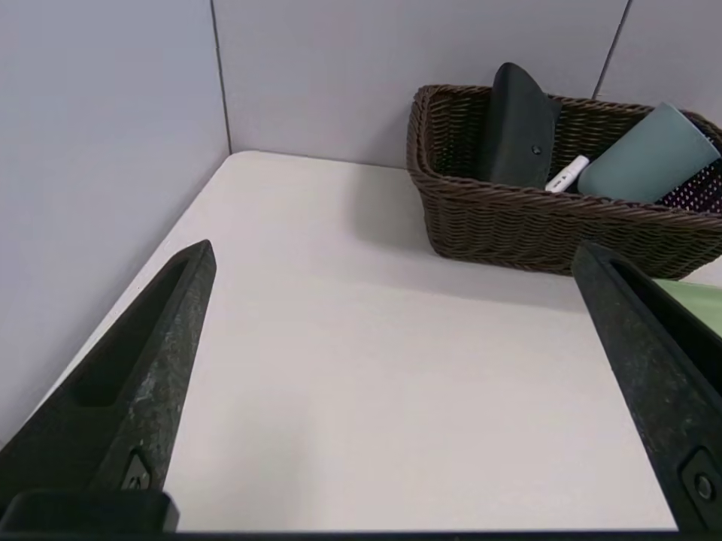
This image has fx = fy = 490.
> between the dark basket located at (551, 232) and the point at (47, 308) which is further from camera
The dark basket located at (551, 232)
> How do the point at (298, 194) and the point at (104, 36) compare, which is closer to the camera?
The point at (104, 36)
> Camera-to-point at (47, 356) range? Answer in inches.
Roughly 13.5 inches
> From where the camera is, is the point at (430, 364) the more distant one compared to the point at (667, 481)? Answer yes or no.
Yes
